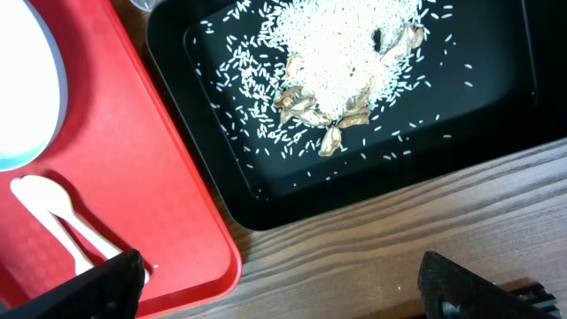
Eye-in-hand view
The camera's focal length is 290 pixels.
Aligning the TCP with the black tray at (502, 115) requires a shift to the right.
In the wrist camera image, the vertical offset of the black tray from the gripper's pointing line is 0.009 m up.
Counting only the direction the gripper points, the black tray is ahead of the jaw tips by 0.149 m.
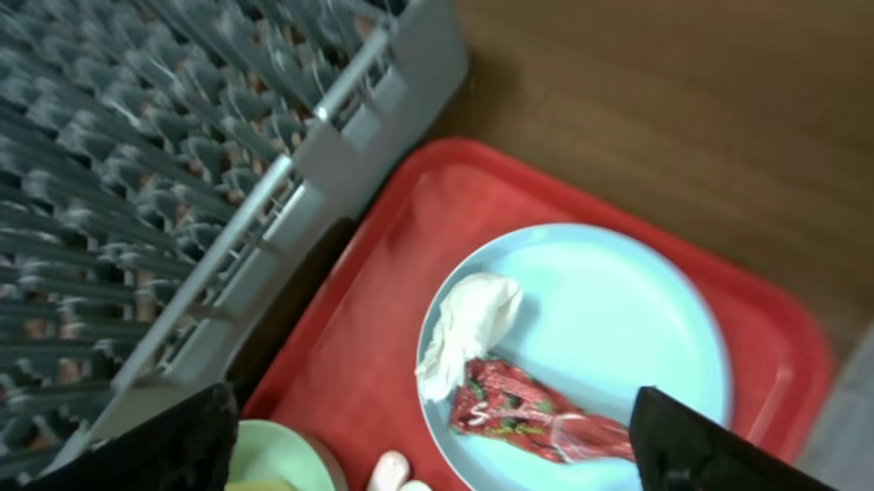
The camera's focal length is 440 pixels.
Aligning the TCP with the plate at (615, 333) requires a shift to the right.
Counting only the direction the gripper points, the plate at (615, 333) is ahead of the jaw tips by 0.163 m.
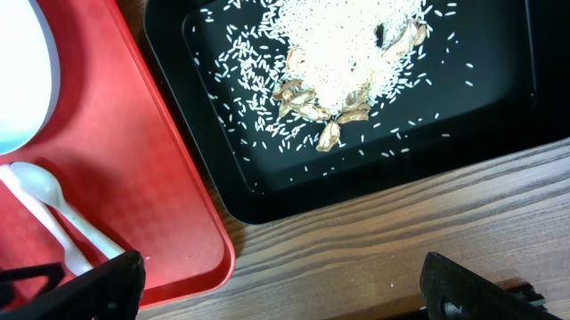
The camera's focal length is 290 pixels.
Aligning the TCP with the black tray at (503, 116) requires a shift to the right.
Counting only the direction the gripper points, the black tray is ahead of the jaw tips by 0.150 m.
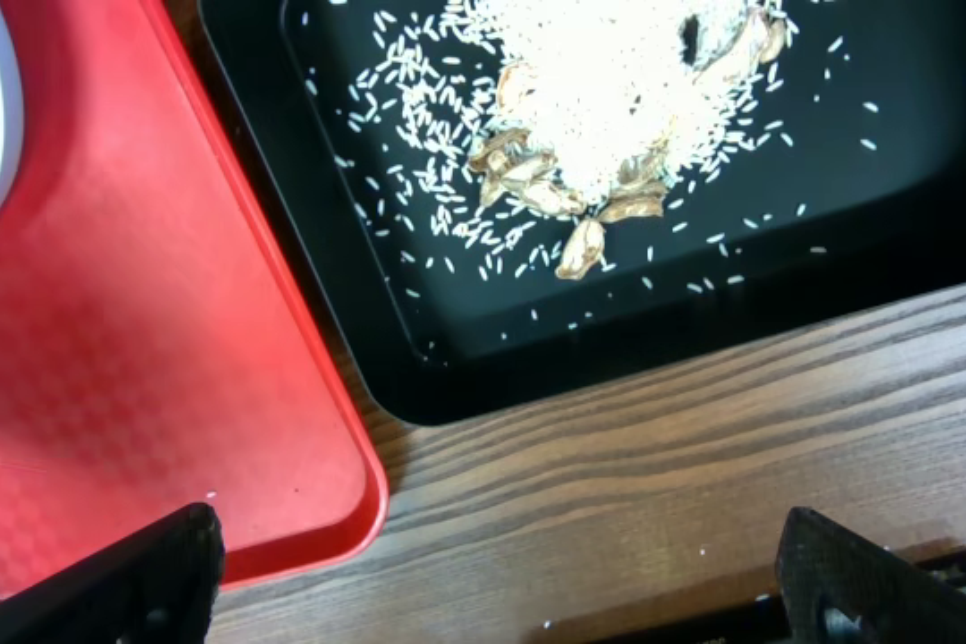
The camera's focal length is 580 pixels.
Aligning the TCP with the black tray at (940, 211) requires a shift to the right.
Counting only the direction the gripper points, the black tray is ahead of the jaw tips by 0.152 m.
